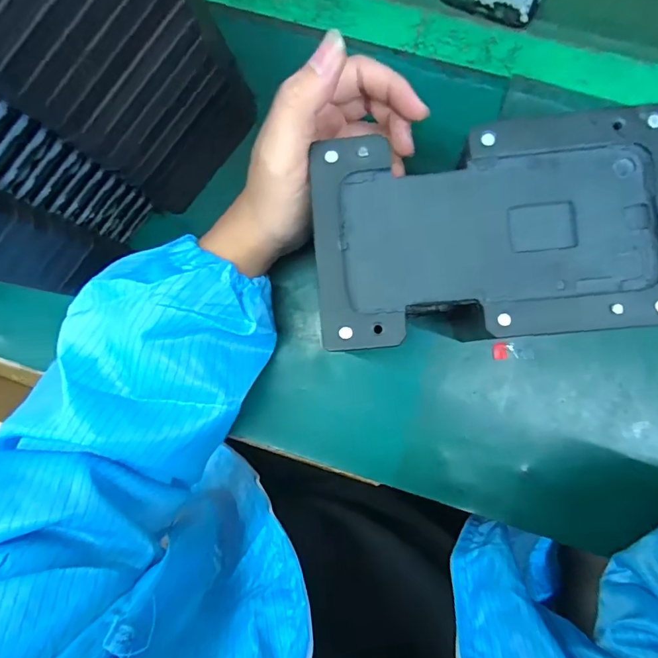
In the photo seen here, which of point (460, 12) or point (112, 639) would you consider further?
point (460, 12)

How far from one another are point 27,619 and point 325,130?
11.61 inches

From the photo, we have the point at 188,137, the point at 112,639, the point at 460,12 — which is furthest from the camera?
the point at 460,12

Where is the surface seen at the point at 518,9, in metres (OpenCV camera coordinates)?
(0.142, -0.239, 0.339)

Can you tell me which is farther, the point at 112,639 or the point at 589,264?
the point at 589,264

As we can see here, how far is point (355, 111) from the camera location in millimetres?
287

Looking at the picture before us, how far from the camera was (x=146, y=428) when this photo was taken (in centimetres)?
26.8

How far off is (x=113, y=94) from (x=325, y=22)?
194 millimetres

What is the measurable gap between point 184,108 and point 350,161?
11.3cm

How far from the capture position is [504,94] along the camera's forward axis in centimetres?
32.4

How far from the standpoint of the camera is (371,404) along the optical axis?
32.4 centimetres

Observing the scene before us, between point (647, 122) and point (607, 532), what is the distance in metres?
0.259

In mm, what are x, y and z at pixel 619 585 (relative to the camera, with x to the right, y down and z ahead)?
(187, 165, 274)

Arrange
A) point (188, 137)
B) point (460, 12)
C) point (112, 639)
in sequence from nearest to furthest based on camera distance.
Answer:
point (112, 639), point (188, 137), point (460, 12)

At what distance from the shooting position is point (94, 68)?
0.701 feet

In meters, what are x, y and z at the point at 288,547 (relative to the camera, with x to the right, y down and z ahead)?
(-0.027, 0.148, 0.298)

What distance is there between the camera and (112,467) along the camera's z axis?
277mm

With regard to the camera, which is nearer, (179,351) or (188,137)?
(179,351)

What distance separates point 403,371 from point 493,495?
0.111 metres

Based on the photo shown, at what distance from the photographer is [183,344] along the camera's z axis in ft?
0.903

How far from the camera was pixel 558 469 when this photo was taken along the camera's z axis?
31.0 cm

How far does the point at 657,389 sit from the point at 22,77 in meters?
0.401

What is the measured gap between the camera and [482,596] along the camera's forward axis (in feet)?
0.895
